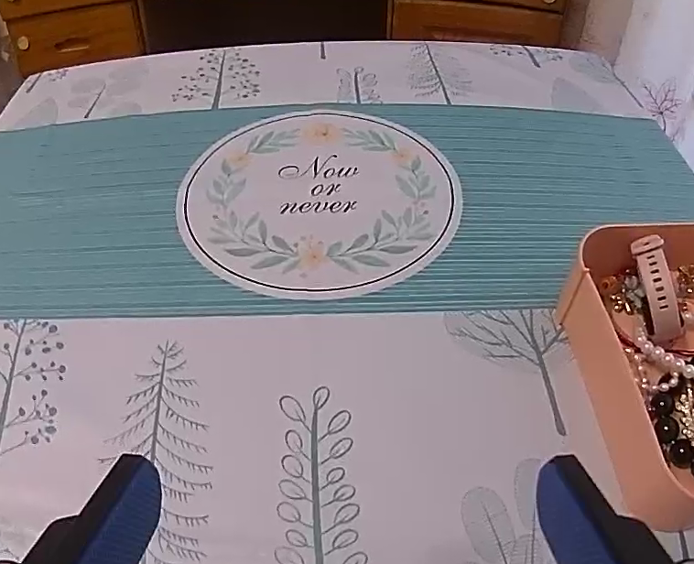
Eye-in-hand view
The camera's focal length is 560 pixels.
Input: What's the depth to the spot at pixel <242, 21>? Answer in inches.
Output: 40.3 inches
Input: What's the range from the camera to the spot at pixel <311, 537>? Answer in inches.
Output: 9.6 inches
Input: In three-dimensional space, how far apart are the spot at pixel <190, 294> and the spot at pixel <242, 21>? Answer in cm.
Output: 86.8 centimetres
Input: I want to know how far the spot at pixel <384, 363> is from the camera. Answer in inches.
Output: 12.2 inches
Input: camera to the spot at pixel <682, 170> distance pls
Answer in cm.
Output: 43.9 centimetres
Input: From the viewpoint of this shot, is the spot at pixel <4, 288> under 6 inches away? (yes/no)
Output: No
